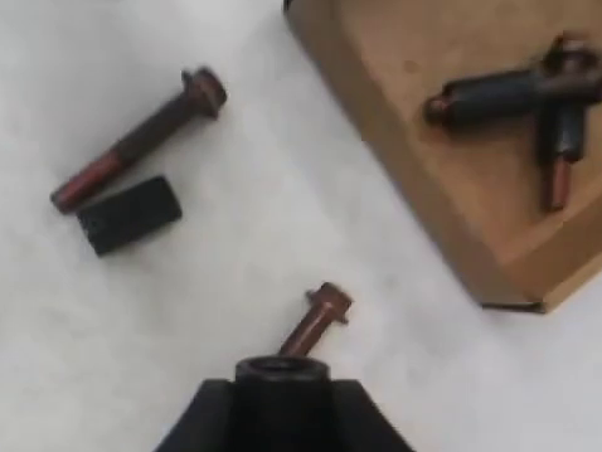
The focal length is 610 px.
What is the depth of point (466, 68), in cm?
26.9
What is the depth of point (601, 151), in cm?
28.5
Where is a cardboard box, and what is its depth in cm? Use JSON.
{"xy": [386, 42], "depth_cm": 26.0}
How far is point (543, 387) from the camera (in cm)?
27.2
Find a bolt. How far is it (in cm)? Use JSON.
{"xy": [203, 96], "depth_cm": 22.8}
